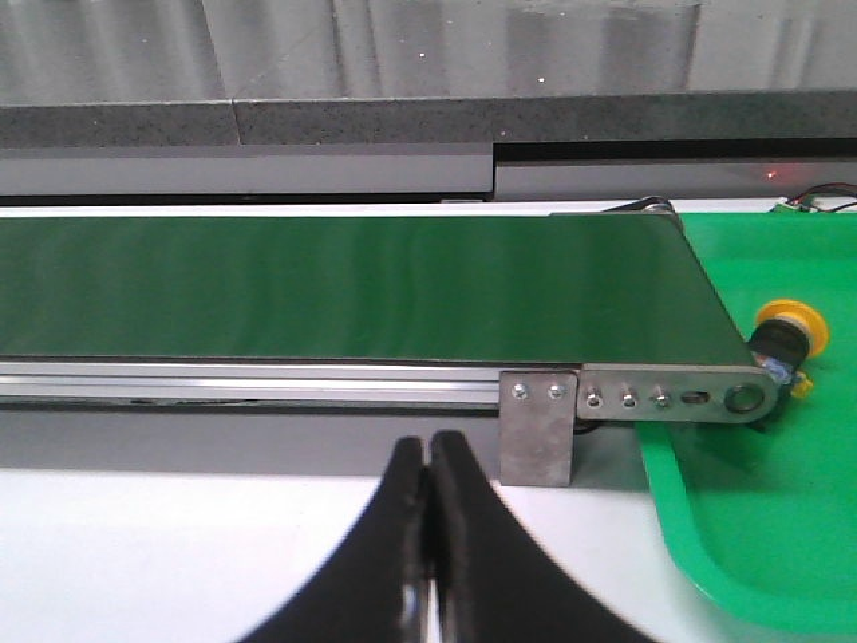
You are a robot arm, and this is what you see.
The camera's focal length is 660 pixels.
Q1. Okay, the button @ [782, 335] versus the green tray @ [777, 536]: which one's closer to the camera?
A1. the green tray

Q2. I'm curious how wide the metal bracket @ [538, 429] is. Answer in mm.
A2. Something like 33 millimeters.

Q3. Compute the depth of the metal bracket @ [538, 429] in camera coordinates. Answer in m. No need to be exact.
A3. The metal bracket @ [538, 429] sits about 0.30 meters away.

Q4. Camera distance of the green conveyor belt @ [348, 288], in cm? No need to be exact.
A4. Close to 35 centimeters.

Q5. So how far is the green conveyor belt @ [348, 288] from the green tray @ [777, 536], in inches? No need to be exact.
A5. It comes to 9 inches.

